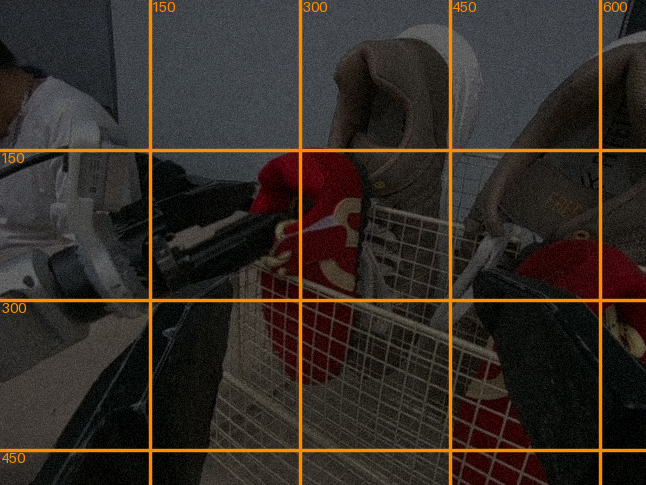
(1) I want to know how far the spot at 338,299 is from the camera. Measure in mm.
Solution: About 235 mm.
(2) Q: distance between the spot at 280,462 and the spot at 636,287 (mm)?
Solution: About 243 mm.
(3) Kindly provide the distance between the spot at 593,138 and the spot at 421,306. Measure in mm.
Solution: About 149 mm.
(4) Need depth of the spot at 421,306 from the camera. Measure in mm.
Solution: About 288 mm.
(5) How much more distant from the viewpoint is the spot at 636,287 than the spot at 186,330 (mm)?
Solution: About 69 mm.
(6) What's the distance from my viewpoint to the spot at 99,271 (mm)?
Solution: About 196 mm.
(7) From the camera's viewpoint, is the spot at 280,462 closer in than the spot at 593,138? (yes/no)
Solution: No.
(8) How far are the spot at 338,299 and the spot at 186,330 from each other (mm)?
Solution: About 169 mm.
